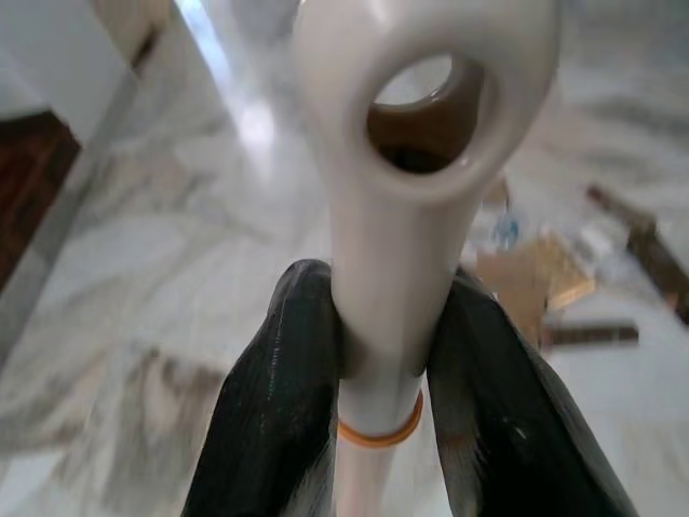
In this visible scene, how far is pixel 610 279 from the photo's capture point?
0.832 meters

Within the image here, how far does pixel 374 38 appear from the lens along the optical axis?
0.063 m

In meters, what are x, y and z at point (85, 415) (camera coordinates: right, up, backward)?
(-0.535, -0.324, -0.909)

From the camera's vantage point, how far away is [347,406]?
9.7 centimetres

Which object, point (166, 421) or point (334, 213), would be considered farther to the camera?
point (166, 421)

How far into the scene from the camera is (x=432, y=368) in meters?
0.085

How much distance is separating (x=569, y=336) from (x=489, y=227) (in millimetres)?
286

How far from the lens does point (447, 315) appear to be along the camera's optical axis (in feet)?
0.261

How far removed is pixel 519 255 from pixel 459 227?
2.878 ft

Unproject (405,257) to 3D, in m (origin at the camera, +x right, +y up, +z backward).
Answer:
(0.009, 0.000, -0.065)

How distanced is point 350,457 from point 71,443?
99.3cm

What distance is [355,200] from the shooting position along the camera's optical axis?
0.062m

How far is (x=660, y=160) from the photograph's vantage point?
979 mm

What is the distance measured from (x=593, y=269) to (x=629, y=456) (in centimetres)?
33.1

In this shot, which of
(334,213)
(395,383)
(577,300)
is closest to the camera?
(334,213)

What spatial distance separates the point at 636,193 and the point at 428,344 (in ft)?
3.500

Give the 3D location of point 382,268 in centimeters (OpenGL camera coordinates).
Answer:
(0.6, -0.1, -6.7)

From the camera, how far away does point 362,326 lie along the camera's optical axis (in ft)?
0.253

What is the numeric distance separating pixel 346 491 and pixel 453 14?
124 millimetres

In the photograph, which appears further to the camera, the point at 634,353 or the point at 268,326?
the point at 634,353

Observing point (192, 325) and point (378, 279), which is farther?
point (192, 325)

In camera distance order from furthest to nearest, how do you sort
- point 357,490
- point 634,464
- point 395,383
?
point 634,464, point 357,490, point 395,383

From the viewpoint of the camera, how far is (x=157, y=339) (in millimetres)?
987
